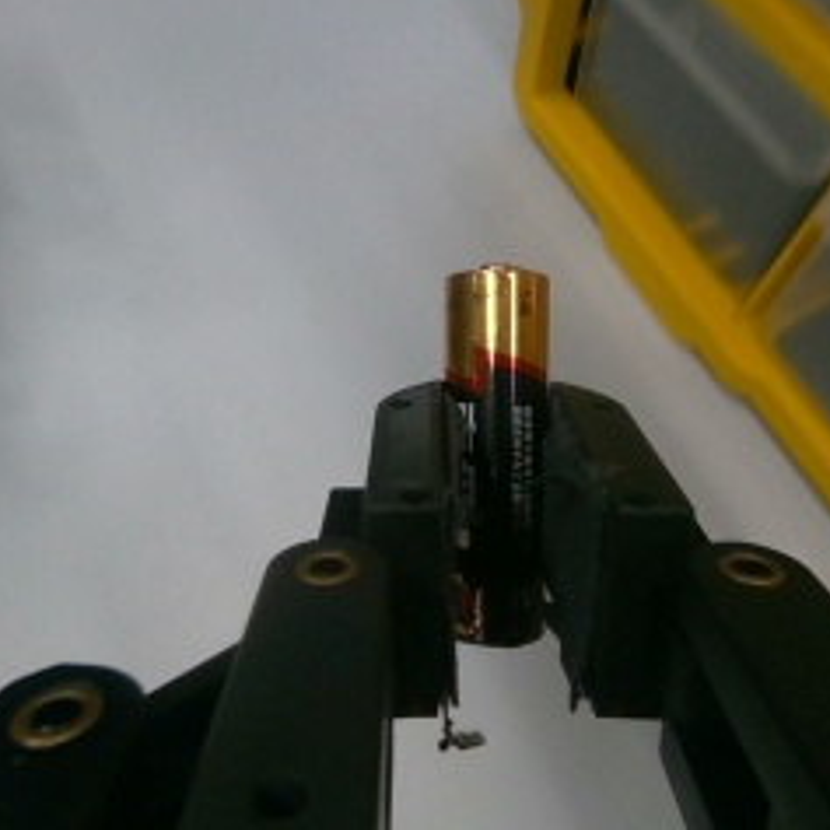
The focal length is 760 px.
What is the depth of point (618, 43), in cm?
25.6
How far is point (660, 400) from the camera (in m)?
0.278
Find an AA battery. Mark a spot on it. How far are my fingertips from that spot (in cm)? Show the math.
Where the fingertips would meet: at (479, 453), depth ~ 11.2 cm
AA battery: at (495, 295), depth ~ 9.6 cm
Ahead = object depth - fingertip depth = 9.6 - 11.2 = -1.6 cm
Right of the fingertips ~ 0.1 cm
Down from the fingertips ~ -2.1 cm
Straight-line distance = sqrt(ahead**2 + right**2 + down**2) = sqrt((-1.6)**2 + 0.1**2 + (-2.1)**2) = 2.6 cm
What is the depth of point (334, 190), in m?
0.315
